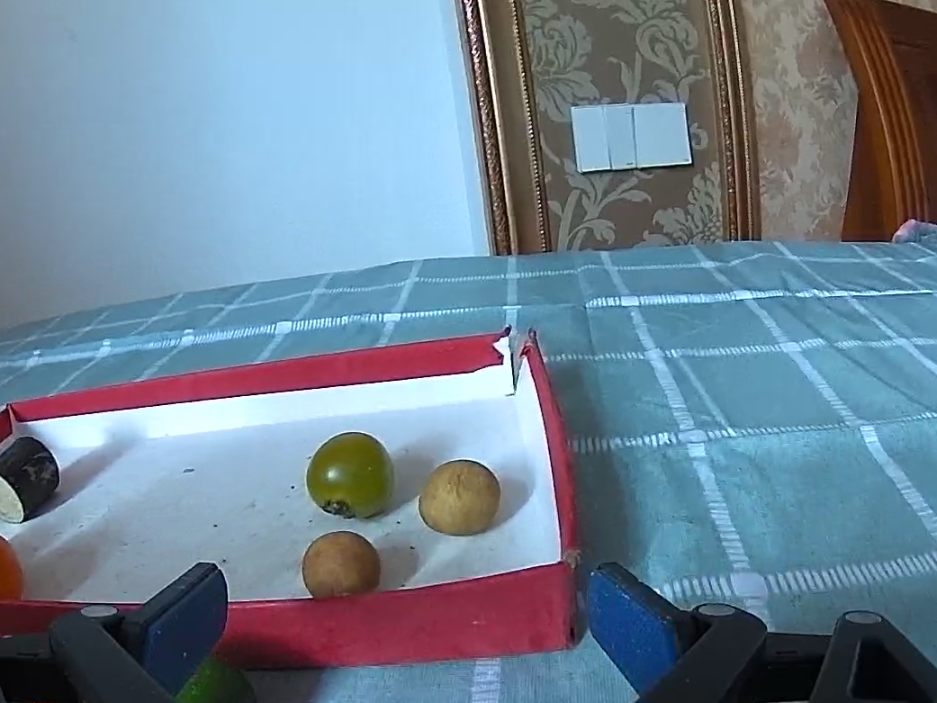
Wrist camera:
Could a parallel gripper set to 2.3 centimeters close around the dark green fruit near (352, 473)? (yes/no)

no

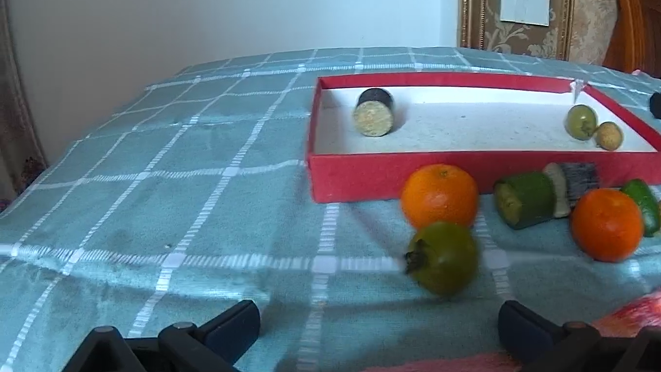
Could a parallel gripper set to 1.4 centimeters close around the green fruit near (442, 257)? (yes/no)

no

